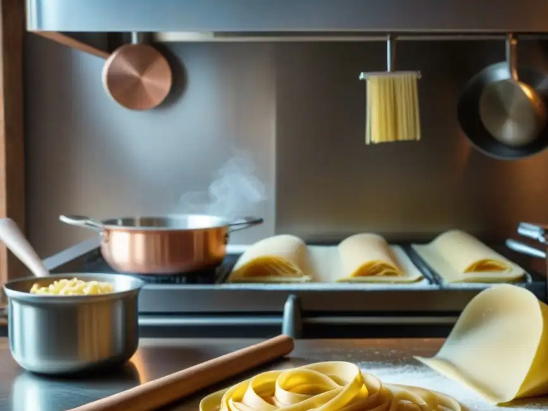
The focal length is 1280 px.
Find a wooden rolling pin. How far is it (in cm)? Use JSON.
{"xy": [160, 393], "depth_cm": 155.1}
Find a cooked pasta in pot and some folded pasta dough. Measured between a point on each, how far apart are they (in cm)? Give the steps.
Cooked pasta in pot: at (73, 288), depth ≈ 170.4 cm
Folded pasta dough: at (535, 346), depth ≈ 162.4 cm
Offset in the image plane ≈ 60.6 cm
Depth offset = 170.4 − 162.4 = 8.0 cm
Distance = √(offset in the image plane² + depth offset²) = √(60.6² + 8.0²) = 61.1 cm
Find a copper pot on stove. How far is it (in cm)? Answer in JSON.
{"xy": [162, 242], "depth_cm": 217.1}
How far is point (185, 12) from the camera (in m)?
1.978
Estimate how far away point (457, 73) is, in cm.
261.6
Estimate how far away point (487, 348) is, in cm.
172.5
